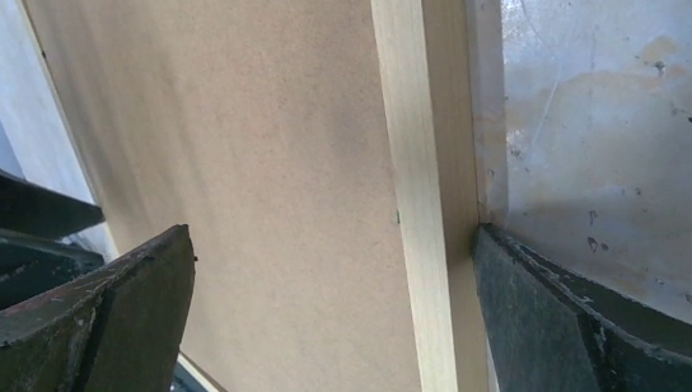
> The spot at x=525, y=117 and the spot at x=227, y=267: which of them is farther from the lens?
the spot at x=227, y=267
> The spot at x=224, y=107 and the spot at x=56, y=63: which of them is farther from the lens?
the spot at x=56, y=63
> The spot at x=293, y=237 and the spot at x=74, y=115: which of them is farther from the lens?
the spot at x=74, y=115
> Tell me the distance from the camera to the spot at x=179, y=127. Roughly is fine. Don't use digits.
twenty-six centimetres
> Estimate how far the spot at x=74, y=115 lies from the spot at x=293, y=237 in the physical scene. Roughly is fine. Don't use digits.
twenty-five centimetres
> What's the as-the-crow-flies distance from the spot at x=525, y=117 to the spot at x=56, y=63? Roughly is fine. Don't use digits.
thirty-five centimetres
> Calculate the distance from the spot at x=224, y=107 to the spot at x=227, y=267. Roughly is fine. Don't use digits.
ten centimetres
